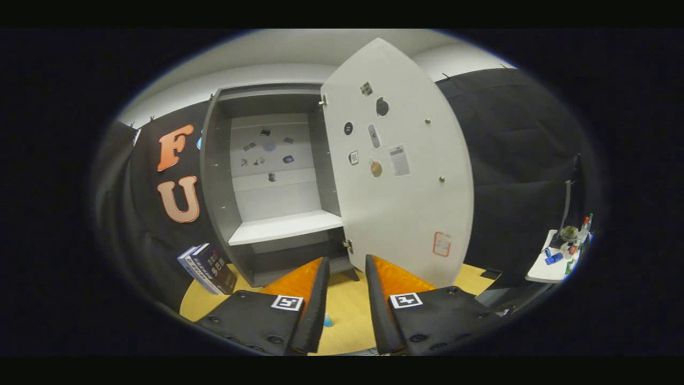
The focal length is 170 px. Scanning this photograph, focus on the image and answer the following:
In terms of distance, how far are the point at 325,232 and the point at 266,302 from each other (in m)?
0.749

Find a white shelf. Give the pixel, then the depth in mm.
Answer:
[283, 227], 548 mm

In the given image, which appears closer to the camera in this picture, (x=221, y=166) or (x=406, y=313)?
(x=406, y=313)

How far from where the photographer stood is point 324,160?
0.639m

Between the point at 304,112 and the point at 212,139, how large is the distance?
0.443 m

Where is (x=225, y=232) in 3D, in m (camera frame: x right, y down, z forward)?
(-0.352, 0.113, 0.420)

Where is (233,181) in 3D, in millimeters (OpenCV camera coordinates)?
(-462, -85, 615)

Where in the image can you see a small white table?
(539, 272)

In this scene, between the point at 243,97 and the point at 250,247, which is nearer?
the point at 243,97

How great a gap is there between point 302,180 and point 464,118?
3.492 feet

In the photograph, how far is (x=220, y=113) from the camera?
16.82 inches

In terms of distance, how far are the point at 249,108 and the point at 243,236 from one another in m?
0.544

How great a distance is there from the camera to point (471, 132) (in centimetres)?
79.3

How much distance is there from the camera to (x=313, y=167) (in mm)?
756

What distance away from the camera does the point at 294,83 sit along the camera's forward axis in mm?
468

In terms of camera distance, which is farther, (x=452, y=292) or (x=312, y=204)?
(x=312, y=204)

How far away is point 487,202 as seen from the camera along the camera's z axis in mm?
797

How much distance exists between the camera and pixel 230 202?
0.542 meters

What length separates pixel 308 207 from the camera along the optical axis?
29.85 inches
